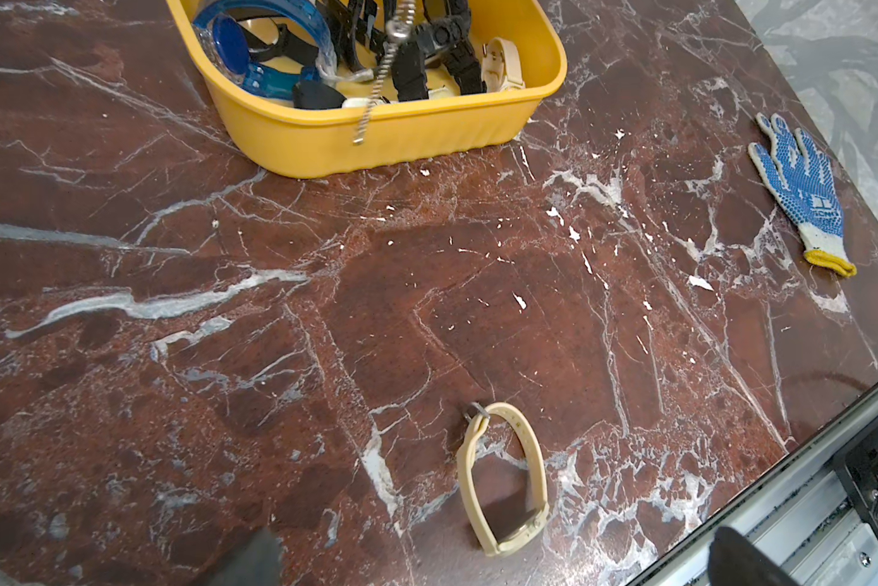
What's the straight-line gap from fingertip to the yellow storage box @ 393,138, in cm?
23.5

how much distance between gripper fingers and the beige watch @ 532,454
In cm, please.
16.5

